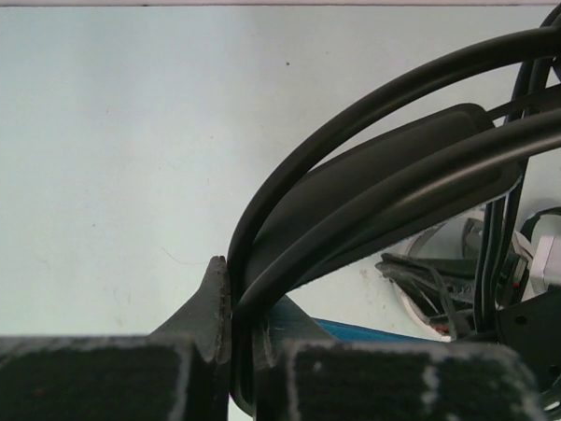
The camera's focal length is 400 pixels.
**Question:** distance the surface at column 292, row 270 and the surface at column 514, row 300
1: 19.1 cm
2: 34.7 cm
3: 10.6 cm
4: 62.9 cm
**Answer:** 2

**Question:** Is it the case that the surface at column 411, row 111 lies farther from the camera than the surface at column 96, row 314?
1: No
2: Yes
**Answer:** 2

**Question:** Find the distance between the surface at column 436, row 173 and the surface at column 96, row 314.
1: 103.3 cm
2: 214.0 cm
3: 49.8 cm
4: 24.1 cm
**Answer:** 3

**Question:** the depth at the surface at column 292, row 270?
1: 8.6 cm
2: 18.4 cm
**Answer:** 1

**Question:** How far back from the lens is the surface at column 119, row 262?
1: 16.3 cm
2: 50.3 cm
3: 28.6 cm
4: 9.3 cm
**Answer:** 2

**Question:** Please tell me the depth of the surface at column 514, row 300 as seen from the camera.
1: 36.2 cm
2: 8.2 cm
3: 76.1 cm
4: 17.2 cm
**Answer:** 1

**Question:** How far back is the surface at column 164, row 234 relative to the surface at column 436, row 173, as seen by the camera?
1: 70.4 cm
2: 44.4 cm
**Answer:** 2

